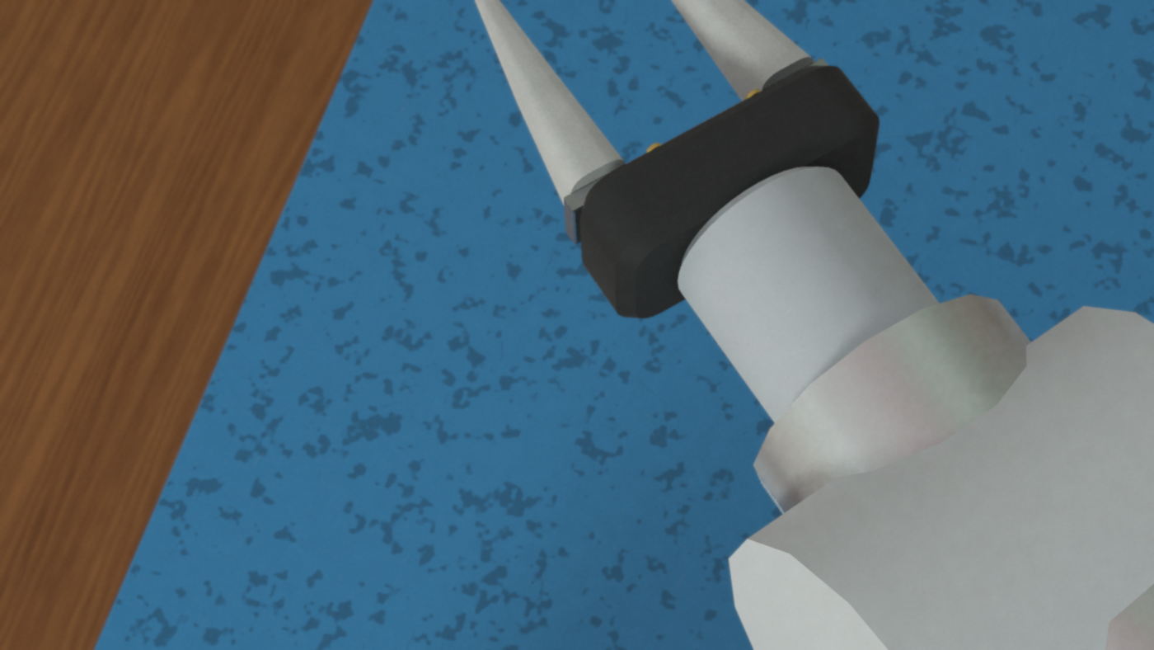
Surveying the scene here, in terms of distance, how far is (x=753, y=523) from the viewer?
1.036m

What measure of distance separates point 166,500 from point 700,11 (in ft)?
1.248

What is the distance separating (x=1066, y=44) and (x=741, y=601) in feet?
1.718

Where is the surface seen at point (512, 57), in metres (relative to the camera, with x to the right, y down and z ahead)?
(-0.019, -0.080, 0.760)

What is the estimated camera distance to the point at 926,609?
2.053 ft

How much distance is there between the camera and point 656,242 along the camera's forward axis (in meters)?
0.714

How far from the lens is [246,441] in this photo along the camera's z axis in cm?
105.2

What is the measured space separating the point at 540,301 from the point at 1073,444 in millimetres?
461

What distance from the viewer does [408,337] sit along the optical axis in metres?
1.076

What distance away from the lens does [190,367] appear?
1873 mm

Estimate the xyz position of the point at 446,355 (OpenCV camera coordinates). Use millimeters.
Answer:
(-55, 13, 1072)

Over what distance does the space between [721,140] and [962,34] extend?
456 millimetres

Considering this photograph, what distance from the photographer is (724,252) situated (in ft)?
2.335

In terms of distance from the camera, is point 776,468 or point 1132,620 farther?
point 776,468

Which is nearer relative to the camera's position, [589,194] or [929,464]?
[929,464]

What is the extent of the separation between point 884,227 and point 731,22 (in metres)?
0.359

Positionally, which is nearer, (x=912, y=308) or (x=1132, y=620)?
(x=1132, y=620)

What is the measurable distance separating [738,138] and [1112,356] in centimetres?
12.7

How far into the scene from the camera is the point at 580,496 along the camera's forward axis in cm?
104.1

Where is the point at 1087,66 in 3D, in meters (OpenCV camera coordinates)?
(0.230, -0.117, 1.144)

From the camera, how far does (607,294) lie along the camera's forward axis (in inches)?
29.24
